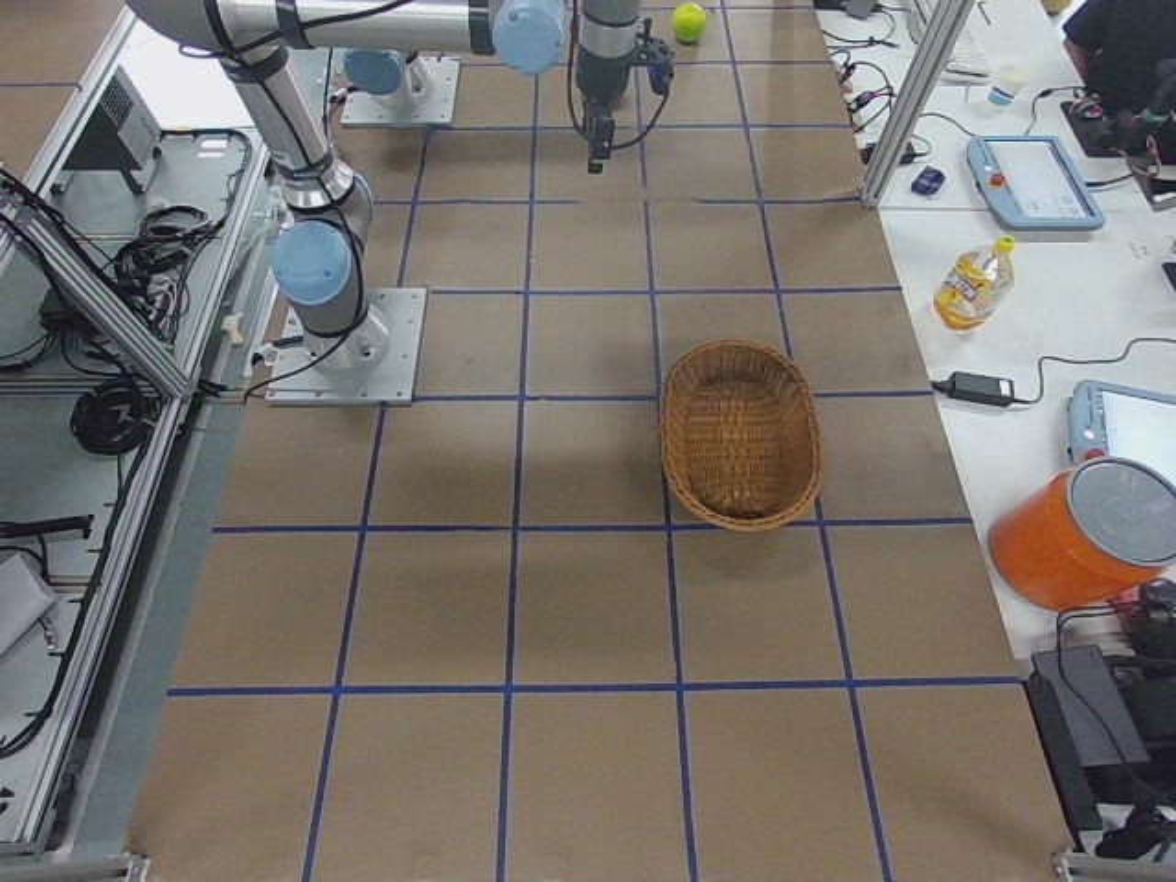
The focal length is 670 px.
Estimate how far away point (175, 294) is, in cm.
213.2
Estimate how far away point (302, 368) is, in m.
1.189
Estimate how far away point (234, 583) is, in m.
1.025
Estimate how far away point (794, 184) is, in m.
1.445
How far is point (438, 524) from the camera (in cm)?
106.7
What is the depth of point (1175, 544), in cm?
91.0
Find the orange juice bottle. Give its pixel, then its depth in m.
(978, 283), 1.260 m
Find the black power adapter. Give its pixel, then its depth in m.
(980, 388), 1.254 m
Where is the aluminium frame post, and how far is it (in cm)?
(941, 43), 110.7 cm
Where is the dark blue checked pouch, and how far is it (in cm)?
(930, 179), 152.4 cm
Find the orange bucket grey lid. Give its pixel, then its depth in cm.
(1094, 531), 91.7 cm
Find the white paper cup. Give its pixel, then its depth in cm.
(1013, 79), 163.9 cm
